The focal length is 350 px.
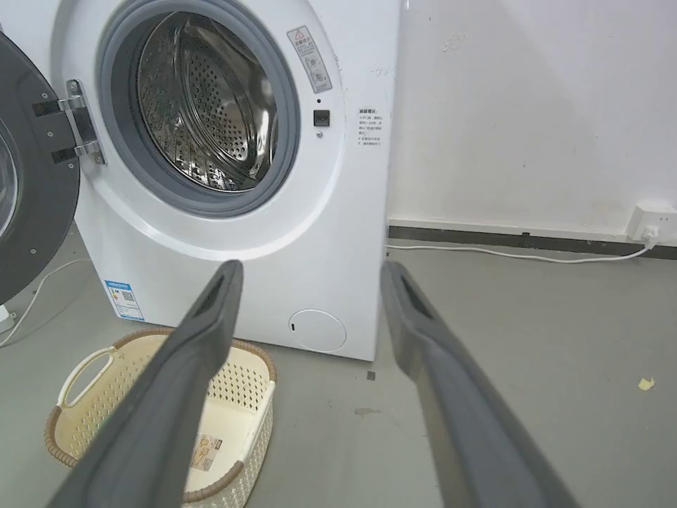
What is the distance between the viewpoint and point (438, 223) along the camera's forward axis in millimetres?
1100

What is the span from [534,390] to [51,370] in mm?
994

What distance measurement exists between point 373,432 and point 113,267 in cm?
61.1

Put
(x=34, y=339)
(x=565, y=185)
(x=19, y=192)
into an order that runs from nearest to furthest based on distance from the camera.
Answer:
(x=19, y=192), (x=34, y=339), (x=565, y=185)

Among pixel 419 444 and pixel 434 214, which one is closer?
pixel 419 444

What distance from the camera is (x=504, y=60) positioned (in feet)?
2.771

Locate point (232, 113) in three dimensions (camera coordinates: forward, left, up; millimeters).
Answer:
(856, 269, 360)

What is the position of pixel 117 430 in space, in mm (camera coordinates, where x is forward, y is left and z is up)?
(59, 40, -32)

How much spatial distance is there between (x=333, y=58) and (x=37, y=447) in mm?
796

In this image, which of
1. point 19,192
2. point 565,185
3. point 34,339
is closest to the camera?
point 19,192

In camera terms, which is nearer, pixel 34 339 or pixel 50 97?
pixel 50 97

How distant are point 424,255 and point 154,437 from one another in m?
1.060

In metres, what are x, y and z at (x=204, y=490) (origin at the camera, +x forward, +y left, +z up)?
(0.373, 0.151, -0.268)

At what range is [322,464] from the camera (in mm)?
553

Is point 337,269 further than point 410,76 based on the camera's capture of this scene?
No

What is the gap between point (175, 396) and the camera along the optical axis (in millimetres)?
67

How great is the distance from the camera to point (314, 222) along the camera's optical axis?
21.30 inches

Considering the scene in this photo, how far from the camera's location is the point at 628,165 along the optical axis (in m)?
0.923

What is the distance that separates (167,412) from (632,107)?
1.138 m

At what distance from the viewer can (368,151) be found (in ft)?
1.538

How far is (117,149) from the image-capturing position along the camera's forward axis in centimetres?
55.7

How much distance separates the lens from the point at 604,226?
1020 mm

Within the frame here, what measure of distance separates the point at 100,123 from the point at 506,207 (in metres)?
1.015
